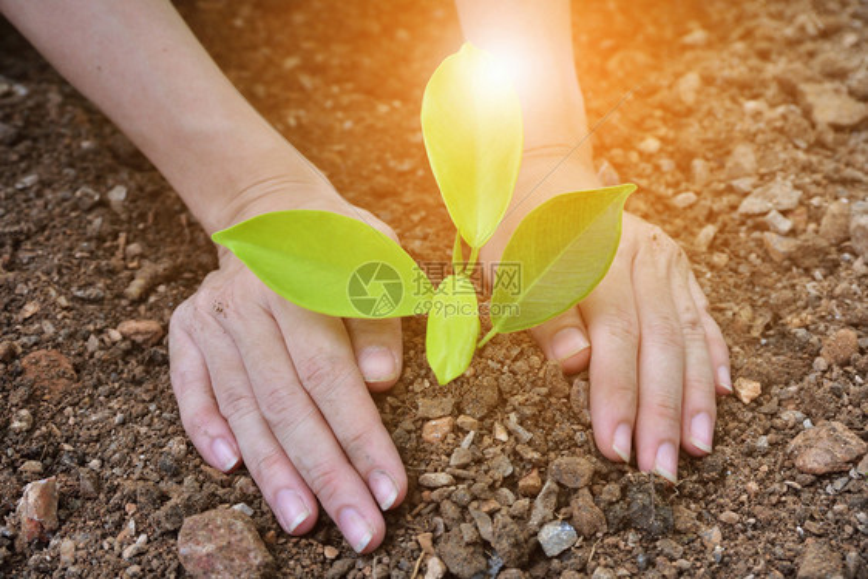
- Tell me which of the pebble at <827, 448> and point <179, 51> sits nearer to the lens.
[A] the pebble at <827, 448> [B] point <179, 51>
- [A] the pebble at <827, 448>
- Quick check: how far is the green leaf at <329, 264> from the pebble at <827, 448>?
[A] 23.4 centimeters [B] 33.5 centimeters [C] 16.3 centimeters [D] 11.3 centimeters
- [A] 23.4 centimeters
- Along the viewing direction, how far away is point <655, 423>?
[A] 86.2 centimeters [B] 53.0 centimeters
- [B] 53.0 centimeters
- Distance of the green leaf at <329, 264> from the lens?
[A] 51.6 centimeters [B] 26.7 centimeters
- [A] 51.6 centimeters
- distance from camera to point <561, 417>?
[A] 36.6 centimeters [B] 54.5 centimeters [C] 16.5 centimeters [D] 24.6 centimeters
- [B] 54.5 centimeters
- How far away from the viewer does point <192, 351> sit?
[A] 28.1 centimeters [B] 57.3 centimeters
- [B] 57.3 centimeters
